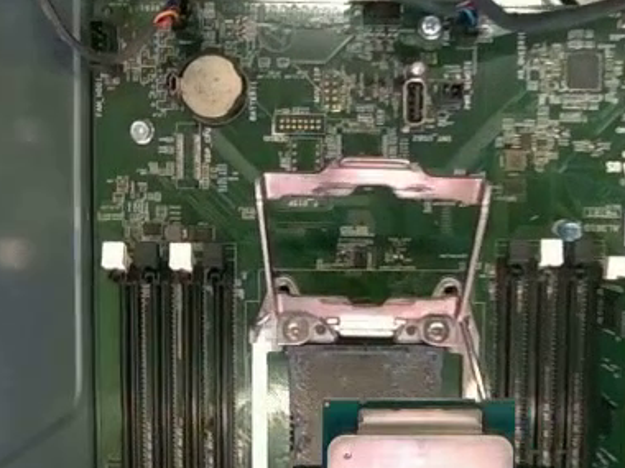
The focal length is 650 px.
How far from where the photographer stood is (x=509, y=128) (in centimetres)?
21.5

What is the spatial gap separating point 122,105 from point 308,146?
0.206ft

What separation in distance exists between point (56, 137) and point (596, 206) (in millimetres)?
175

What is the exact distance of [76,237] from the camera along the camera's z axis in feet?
0.72

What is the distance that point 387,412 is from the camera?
0.15m

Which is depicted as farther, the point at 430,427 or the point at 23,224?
the point at 23,224

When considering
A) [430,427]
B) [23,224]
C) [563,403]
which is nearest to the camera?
[430,427]

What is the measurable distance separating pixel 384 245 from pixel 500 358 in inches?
2.18

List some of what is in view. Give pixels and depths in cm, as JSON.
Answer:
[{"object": "motherboard", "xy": [614, 102], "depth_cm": 21.2}]

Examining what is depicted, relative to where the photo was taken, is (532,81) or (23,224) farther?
(532,81)

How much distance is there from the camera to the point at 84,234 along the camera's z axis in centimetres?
22.2

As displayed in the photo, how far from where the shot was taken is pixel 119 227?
22.5 centimetres

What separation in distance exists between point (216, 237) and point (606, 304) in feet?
0.42

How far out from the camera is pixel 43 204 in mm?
198

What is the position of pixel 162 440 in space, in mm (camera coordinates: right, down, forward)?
(-50, 70, 224)

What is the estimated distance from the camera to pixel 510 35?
0.21 m

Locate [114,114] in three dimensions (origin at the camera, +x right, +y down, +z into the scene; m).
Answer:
(-0.065, -0.040, 0.224)

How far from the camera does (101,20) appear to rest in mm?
217
